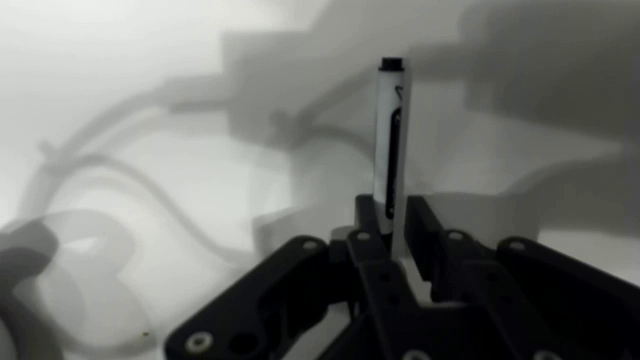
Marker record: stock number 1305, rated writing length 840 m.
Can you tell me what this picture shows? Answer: A black robotic gripper holds or reaches around a white and black marker above a pale surface covered in soft grey shadows.
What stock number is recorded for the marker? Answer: The marker's recorded stock number is 1305.
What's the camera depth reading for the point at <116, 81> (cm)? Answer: roughly 14.9 cm
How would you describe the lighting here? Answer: The light is uneven, with a bright left side, a darker right side and large soft shadows.
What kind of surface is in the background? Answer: A plain, whitish surface
